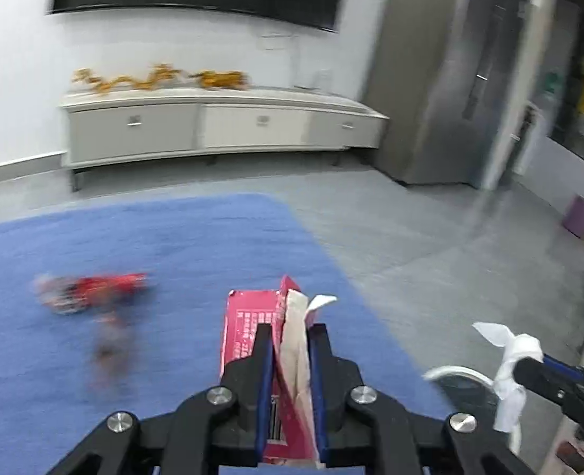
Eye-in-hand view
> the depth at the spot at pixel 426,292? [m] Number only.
1.17
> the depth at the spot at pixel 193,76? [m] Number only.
1.43
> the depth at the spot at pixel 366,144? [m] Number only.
2.05
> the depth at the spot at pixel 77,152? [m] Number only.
1.16
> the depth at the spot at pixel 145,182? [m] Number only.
1.42
